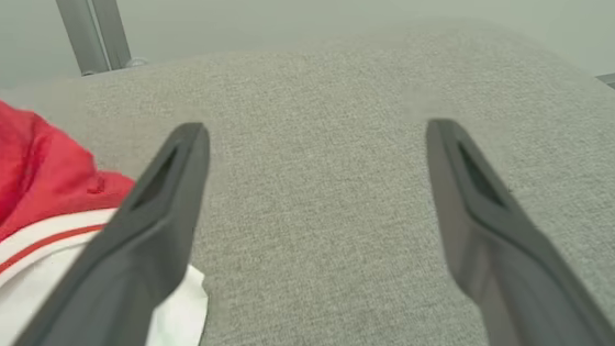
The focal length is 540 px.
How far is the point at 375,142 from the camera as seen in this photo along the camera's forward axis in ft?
1.143

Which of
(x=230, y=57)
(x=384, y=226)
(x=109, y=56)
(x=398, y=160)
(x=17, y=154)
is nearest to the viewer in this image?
(x=17, y=154)

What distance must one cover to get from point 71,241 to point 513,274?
8.16 inches

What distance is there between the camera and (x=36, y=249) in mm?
230

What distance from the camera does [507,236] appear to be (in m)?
0.080

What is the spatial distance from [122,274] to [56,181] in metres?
0.202

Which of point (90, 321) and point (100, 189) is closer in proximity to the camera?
point (90, 321)

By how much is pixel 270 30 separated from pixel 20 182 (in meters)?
0.580

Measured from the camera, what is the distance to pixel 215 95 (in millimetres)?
406

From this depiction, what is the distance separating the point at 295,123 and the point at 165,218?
0.288m

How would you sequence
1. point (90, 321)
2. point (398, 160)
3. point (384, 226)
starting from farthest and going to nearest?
point (398, 160), point (384, 226), point (90, 321)

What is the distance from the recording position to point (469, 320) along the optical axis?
0.246 metres

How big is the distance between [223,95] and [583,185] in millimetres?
249

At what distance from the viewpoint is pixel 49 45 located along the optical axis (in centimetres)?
71.8

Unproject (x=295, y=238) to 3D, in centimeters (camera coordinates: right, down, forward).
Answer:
(-0.6, 3.3, 28.4)

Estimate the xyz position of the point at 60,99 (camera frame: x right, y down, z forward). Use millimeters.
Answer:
(-196, -58, 419)

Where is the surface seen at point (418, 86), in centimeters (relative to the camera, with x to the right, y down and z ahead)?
(8.4, -6.6, 40.5)

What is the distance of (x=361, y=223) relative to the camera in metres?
0.291

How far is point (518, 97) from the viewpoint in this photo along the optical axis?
390 millimetres

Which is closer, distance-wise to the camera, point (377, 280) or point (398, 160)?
point (377, 280)

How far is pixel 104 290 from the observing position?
73 mm

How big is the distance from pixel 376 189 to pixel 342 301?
0.078 m

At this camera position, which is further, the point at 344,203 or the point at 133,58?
the point at 133,58
